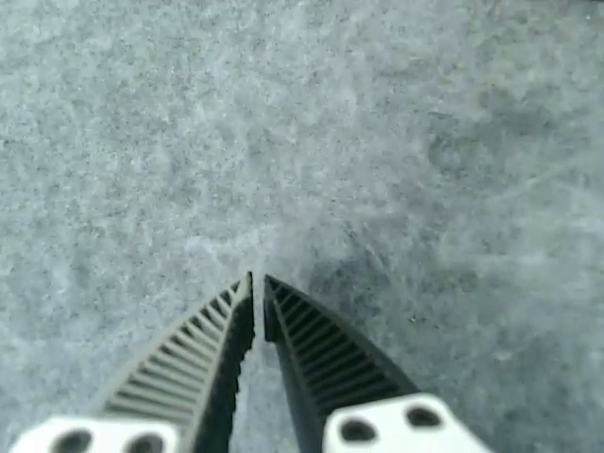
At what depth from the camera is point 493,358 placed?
0.449ft

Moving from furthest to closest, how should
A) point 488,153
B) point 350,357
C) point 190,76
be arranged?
point 190,76, point 488,153, point 350,357

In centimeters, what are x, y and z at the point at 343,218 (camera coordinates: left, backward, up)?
(-1.5, -15.3, 0.4)

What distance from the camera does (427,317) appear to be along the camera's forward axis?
0.14 m

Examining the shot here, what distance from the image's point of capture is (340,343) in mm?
96

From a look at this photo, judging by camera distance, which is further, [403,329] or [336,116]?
[336,116]

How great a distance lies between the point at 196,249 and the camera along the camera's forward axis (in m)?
0.16

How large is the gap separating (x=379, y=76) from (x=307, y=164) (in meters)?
0.04

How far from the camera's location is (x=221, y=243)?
0.16 meters

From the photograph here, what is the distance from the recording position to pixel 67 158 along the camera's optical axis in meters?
0.17

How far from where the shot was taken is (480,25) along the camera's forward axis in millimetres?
167

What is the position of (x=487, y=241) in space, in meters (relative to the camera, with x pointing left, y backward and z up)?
(-0.064, -0.146, -0.004)

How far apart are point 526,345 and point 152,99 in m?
0.17

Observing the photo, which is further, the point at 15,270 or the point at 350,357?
the point at 15,270

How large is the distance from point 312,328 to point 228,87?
0.366 feet

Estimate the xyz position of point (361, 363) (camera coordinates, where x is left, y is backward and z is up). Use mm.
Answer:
(-13, -90, -28)

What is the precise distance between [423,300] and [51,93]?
0.563 feet

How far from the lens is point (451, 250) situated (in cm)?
14.6

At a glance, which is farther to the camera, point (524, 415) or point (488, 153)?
point (488, 153)

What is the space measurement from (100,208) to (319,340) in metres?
0.11

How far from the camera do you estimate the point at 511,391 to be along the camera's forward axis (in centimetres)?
13.4

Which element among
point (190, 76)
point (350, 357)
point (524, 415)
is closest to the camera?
point (350, 357)

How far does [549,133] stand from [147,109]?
0.503 ft
